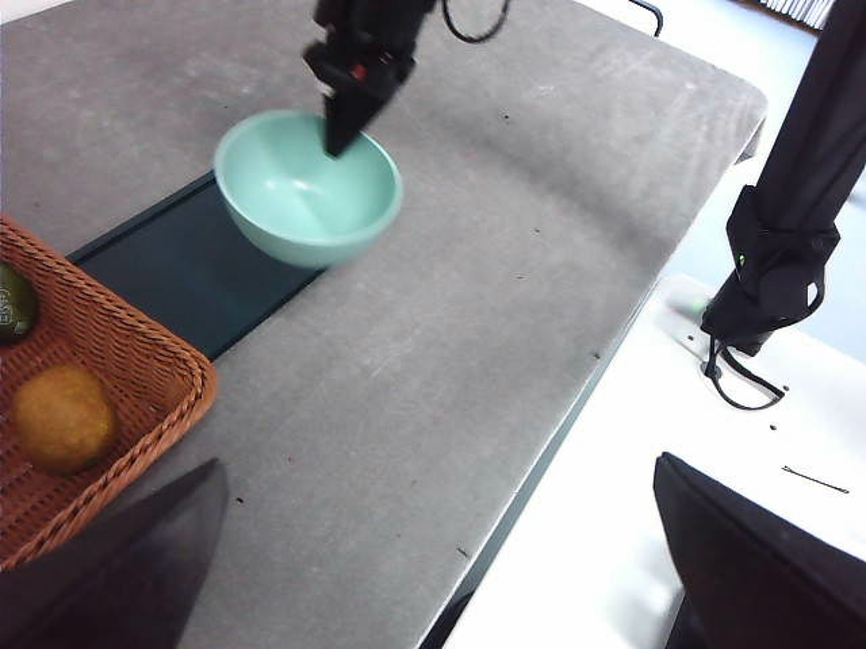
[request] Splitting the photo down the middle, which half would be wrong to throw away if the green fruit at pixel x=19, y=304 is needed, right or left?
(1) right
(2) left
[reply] 2
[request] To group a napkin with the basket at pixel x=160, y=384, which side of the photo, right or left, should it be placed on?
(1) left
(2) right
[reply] 1
